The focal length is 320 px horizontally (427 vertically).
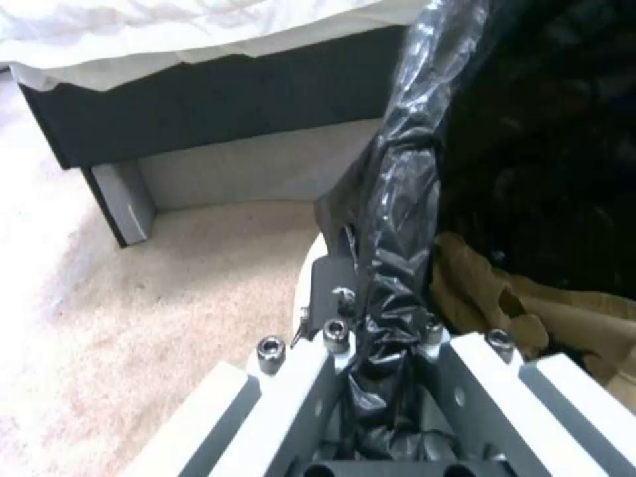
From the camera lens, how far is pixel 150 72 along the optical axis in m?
0.517

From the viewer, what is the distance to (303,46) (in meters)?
0.536

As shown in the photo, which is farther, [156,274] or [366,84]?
[156,274]

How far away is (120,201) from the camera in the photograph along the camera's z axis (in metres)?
0.699

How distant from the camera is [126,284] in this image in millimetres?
672

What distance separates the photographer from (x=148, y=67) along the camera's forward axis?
50.6 centimetres

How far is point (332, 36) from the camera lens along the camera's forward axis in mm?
522

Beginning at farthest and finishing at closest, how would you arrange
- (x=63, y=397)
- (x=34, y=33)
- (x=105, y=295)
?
(x=105, y=295)
(x=63, y=397)
(x=34, y=33)

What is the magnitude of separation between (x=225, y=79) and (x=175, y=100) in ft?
0.324

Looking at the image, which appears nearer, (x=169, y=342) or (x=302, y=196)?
(x=169, y=342)

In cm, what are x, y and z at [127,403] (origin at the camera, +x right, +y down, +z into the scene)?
(-29.0, 18.1, 48.7)

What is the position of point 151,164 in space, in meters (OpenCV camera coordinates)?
(-0.389, -0.145, 0.749)

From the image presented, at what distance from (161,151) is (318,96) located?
1.047ft

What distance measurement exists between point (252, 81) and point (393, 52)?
249mm

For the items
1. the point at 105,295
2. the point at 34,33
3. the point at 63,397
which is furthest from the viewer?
the point at 105,295

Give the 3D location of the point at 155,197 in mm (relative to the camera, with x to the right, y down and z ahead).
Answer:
(-407, -92, 804)

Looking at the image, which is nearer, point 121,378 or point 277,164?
point 121,378

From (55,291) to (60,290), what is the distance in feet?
0.043

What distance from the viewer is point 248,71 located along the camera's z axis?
55.6cm

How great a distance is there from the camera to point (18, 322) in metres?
0.644

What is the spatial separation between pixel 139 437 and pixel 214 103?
0.426m

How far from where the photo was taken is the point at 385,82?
575 millimetres

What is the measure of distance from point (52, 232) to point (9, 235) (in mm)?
138
